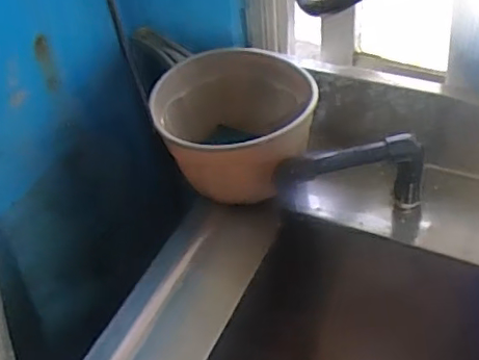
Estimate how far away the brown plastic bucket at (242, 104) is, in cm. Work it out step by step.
Edge pixels: (148, 101), (318, 101)
Physical size ~ 18.8 cm
Size in pixels = 318 - 148 = 170 px
Focal length ~ 600 px
Distance from the camera = focal length * physical size / size in pixels = 600 * 18.8 / 170 = 66.4 cm
